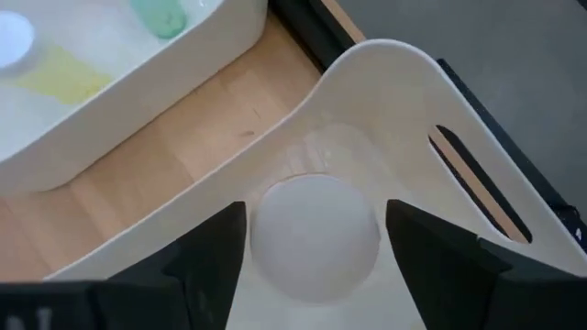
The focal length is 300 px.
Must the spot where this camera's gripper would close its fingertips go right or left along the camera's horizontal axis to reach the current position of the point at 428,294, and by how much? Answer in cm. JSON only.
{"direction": "right", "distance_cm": 2.6}

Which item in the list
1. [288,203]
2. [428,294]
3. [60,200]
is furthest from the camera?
[60,200]

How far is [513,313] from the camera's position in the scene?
0.05 m

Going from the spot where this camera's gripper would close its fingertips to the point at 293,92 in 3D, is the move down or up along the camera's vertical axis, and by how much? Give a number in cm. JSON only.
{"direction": "up", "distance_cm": 5.9}

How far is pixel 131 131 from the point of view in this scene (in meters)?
0.15

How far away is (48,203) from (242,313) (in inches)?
4.64

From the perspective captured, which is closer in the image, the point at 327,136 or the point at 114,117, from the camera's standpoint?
the point at 114,117

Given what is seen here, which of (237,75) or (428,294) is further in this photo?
(237,75)

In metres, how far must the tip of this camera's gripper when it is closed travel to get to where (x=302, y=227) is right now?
0.01

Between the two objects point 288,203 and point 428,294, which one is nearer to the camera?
point 428,294

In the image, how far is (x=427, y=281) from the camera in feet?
0.27

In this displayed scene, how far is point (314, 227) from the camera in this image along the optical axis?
0.12 metres

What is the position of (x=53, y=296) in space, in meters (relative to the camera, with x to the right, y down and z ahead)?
(-0.028, 0.016, 0.035)

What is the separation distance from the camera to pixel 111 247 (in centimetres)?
14.7

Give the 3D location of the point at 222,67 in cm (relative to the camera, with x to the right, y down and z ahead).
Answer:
(-3.8, -5.3, 16.2)

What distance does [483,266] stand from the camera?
61mm

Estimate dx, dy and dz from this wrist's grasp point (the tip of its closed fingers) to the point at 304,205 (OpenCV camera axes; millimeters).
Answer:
(-6, -2, 10)

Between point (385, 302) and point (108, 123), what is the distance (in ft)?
0.53

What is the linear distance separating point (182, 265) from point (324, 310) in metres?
0.11

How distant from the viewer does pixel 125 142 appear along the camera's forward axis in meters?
0.16

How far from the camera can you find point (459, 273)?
0.222ft

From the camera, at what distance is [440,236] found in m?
0.08

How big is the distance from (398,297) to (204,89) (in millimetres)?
152

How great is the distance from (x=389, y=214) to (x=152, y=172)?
0.403 ft

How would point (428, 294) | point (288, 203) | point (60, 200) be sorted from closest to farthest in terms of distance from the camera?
point (428, 294) → point (288, 203) → point (60, 200)

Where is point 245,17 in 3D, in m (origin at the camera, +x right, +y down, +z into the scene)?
(-0.022, -0.067, 0.136)
